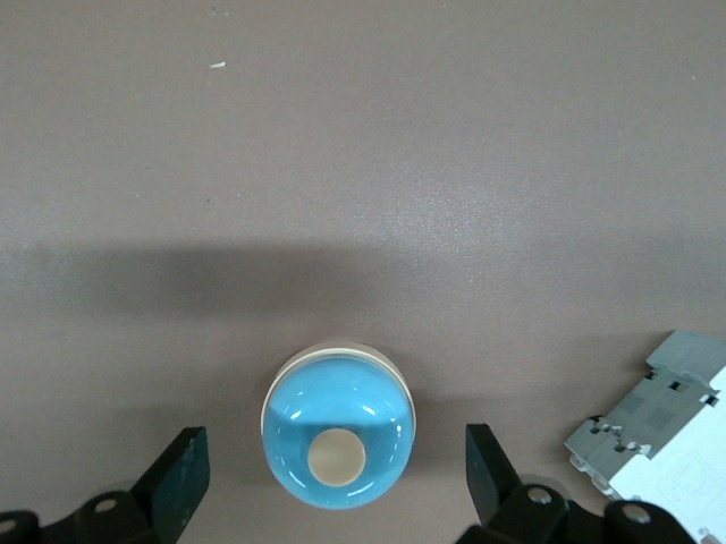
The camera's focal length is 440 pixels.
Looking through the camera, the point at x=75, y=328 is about 18.0 cm away.
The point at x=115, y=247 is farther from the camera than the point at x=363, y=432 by 2.8 cm.
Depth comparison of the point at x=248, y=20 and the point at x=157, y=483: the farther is the point at x=248, y=20.
